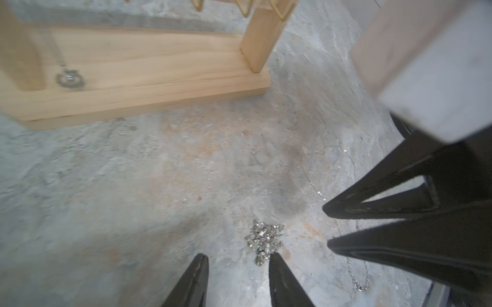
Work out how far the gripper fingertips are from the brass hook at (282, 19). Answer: 19.8 cm.
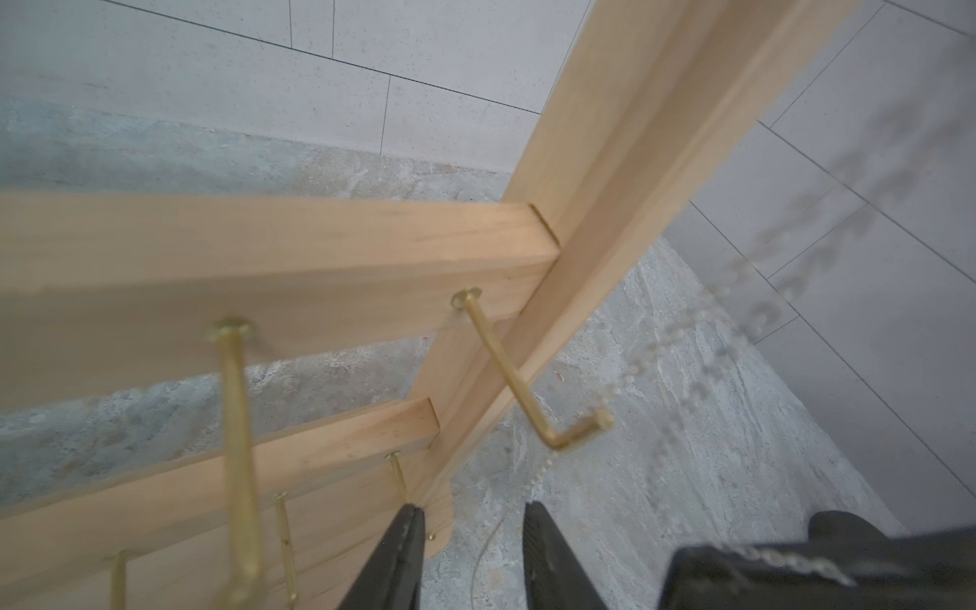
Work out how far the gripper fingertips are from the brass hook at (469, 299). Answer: 5.9 cm.
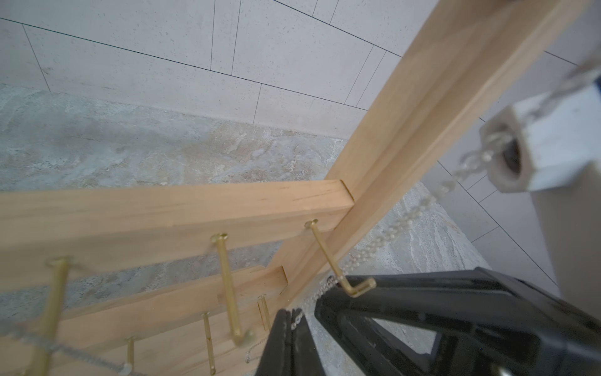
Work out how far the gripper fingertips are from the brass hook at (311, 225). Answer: 4.0 cm.
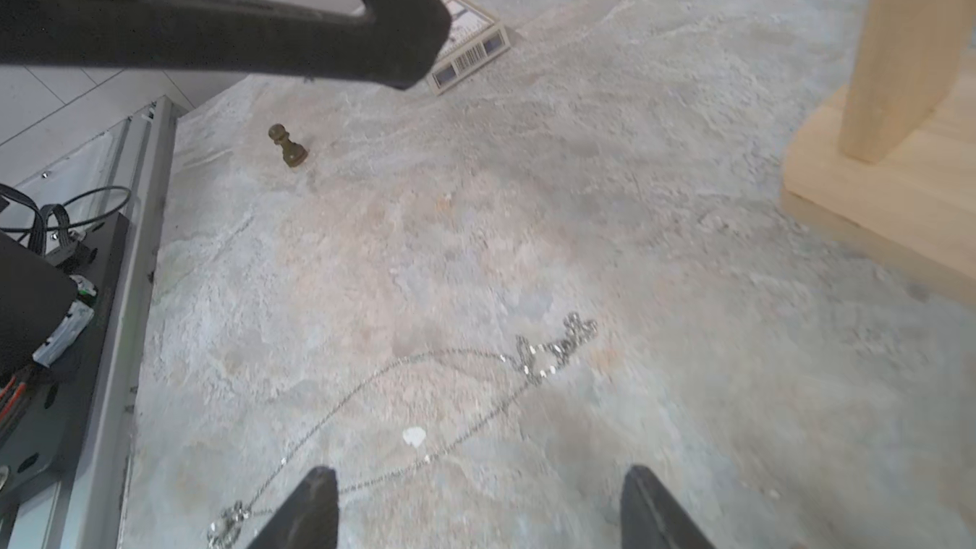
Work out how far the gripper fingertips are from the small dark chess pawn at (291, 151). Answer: 29.3 cm.
